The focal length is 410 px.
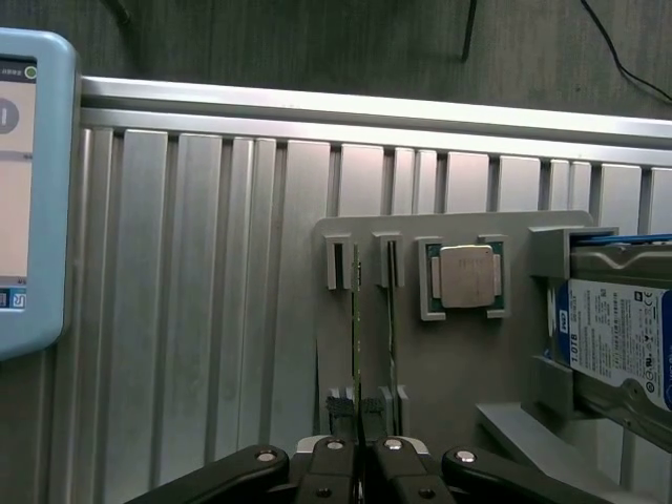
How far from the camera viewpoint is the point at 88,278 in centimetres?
30.0

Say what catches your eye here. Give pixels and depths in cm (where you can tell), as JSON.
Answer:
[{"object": "teach pendant", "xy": [32, 190], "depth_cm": 26.9}, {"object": "processor", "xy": [467, 276], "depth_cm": 28.8}, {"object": "hard drive", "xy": [620, 327], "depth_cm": 22.6}, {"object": "ram", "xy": [355, 327]}, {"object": "grey parts fixture", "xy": [453, 377], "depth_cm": 30.2}]

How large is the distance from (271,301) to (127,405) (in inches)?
5.13

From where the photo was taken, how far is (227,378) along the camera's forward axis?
303 millimetres

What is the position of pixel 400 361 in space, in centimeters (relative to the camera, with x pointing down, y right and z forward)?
(7.6, 4.7, 29.9)

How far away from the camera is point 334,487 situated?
0.286 ft

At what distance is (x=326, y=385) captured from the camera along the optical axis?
29.9cm

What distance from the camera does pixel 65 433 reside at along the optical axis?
30.0cm

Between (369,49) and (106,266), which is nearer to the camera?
(106,266)

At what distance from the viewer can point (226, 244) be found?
11.94 inches

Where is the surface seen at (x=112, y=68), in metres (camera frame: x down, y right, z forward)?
(-0.514, -0.608, 1.118)

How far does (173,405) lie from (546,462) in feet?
0.810

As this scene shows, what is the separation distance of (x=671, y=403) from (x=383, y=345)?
16.2 centimetres

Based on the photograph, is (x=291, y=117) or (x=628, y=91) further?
(x=628, y=91)

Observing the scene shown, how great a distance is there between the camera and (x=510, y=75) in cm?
117.2

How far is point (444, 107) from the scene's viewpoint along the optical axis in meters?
0.309

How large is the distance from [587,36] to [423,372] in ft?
4.351

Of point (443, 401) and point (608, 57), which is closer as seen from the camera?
point (443, 401)
